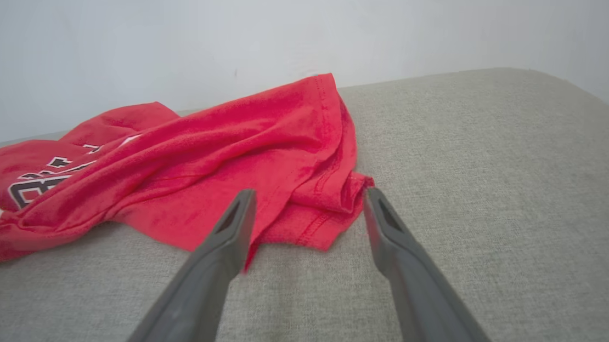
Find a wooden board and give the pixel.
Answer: No wooden board in view, so I can't say.
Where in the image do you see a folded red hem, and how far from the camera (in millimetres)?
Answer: [318, 212], 171 millimetres
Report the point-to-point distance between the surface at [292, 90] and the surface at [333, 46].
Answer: 276 millimetres
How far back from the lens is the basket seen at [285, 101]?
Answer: This photo doesn't show any basket.
